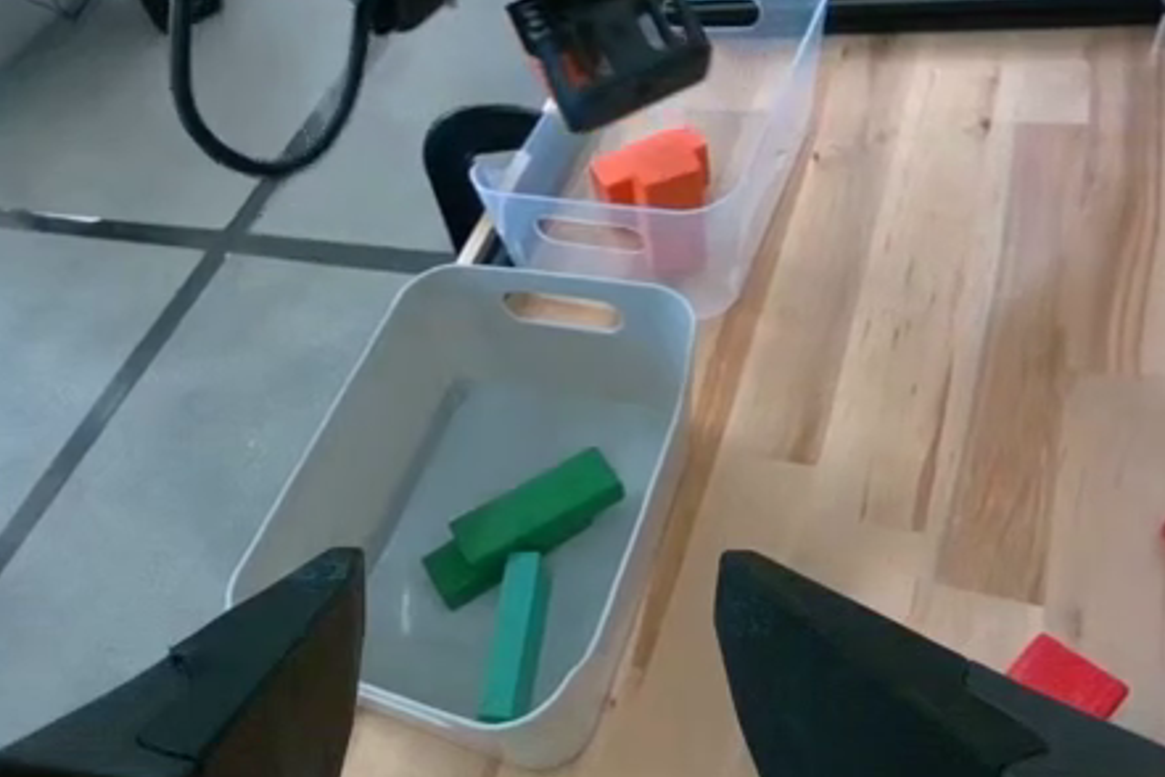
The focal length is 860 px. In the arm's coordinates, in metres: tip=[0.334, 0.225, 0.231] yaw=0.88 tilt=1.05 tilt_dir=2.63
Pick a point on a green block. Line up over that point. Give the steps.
Green block: pixel (540, 514)
Spot straight below the gripper: below the picture
Offset right in the picture: about -0.048 m
Offset up in the picture: about 0.154 m
Picture right, in the arm's axes = (cos(yaw), sin(yaw)) = (cos(0.88), sin(0.88)) = (0.637, 0.771)
Picture up, in the arm's axes = (-sin(yaw), cos(yaw)) = (-0.771, 0.637)
Move = offset right * picture right + offset up * picture up = -0.048 * (0.637, 0.771) + 0.154 * (-0.771, 0.637) = (-0.149, 0.061) m
Target = tip + move = (0.334, 0.225) + (-0.149, 0.061) = (0.185, 0.286) m
Length of the move = sqrt((-0.149)^2 + 0.061^2) = 0.161 m
Lined up before moving (within 0.02 m)? 0.161 >= 0.02, so no
